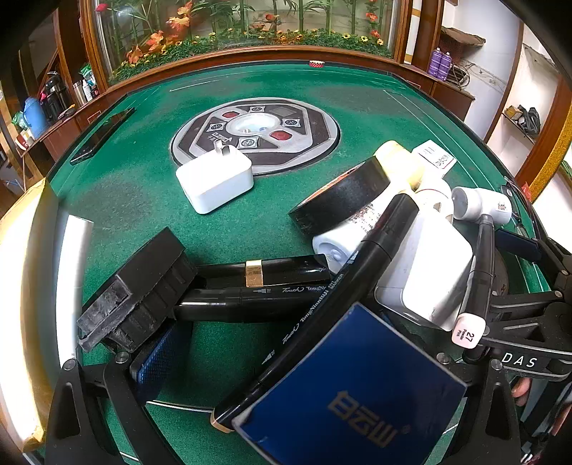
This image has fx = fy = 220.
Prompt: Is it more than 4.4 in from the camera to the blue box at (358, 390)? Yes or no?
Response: No

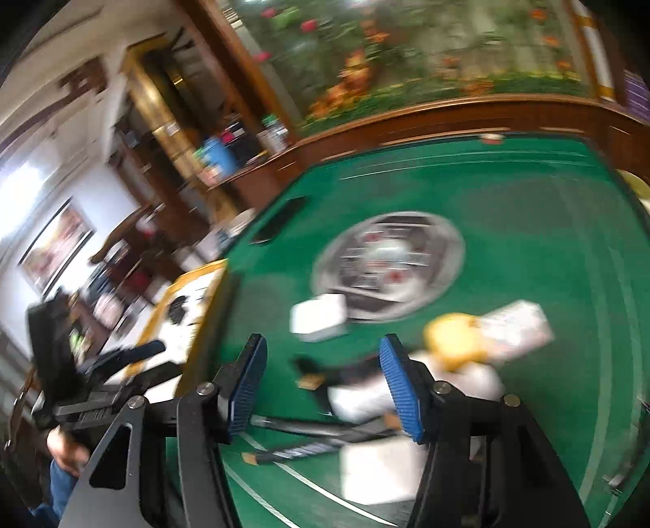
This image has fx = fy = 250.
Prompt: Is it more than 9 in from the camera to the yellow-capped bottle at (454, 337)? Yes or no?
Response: No

